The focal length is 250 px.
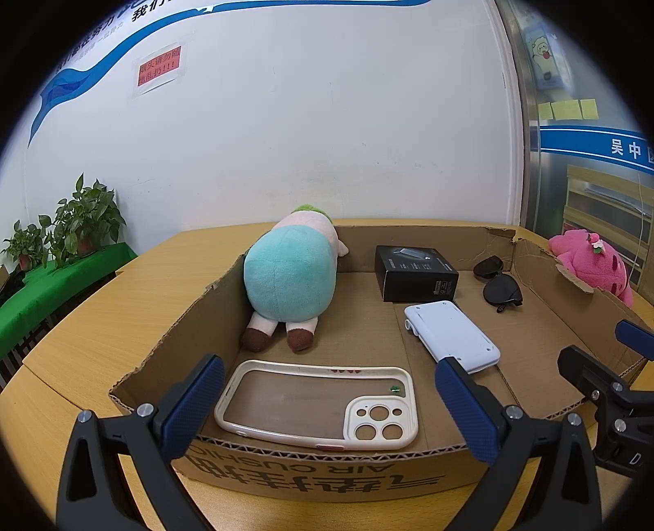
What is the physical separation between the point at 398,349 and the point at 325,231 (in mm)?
159

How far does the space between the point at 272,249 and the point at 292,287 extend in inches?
1.59

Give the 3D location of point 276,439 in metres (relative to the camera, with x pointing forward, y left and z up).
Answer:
(0.148, 0.037, -0.111)

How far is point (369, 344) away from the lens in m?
0.24

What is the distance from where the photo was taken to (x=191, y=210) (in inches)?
32.51

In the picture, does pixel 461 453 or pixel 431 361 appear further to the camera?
pixel 431 361

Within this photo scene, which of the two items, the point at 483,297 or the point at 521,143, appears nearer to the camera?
the point at 483,297

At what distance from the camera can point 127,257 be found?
0.87 meters

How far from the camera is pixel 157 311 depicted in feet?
1.04

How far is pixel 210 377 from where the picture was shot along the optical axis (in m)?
0.09

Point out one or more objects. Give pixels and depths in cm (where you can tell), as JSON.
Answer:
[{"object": "round wooden table", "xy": [81, 347]}, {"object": "shallow cardboard box", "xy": [310, 474], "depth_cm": 7.9}, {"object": "pink plush", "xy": [589, 265]}, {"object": "black carton", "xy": [415, 271], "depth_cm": 29.5}, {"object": "cream phone case", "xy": [318, 404], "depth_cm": 17.8}, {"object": "teal plush", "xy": [290, 282], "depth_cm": 22.5}]

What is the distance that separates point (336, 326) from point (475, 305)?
189mm

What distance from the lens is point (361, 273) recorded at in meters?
0.40

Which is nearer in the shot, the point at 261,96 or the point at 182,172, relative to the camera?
the point at 261,96

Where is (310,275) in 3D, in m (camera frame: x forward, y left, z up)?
(0.231, 0.017, 0.006)

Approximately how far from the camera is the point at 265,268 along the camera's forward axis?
0.732ft

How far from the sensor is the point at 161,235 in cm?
86.9

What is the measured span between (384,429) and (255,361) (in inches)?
5.05
